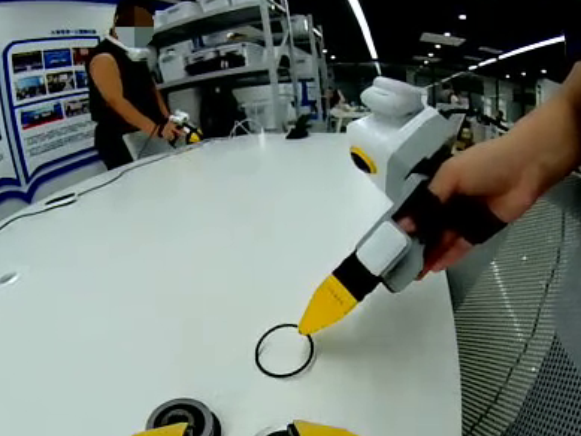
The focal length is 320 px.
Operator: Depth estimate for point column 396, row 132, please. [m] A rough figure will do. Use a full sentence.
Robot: The depth of point column 396, row 132 is 0.21 m.
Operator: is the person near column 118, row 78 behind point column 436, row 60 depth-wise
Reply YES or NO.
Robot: NO
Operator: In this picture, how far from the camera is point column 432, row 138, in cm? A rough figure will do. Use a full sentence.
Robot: Looking through the camera, point column 432, row 138 is about 20 cm away.
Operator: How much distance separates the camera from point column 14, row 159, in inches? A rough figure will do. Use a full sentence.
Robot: Point column 14, row 159 appears at a camera distance of 61 in.
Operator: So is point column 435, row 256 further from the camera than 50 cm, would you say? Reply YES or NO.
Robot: NO
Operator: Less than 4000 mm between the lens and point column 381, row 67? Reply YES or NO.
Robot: NO
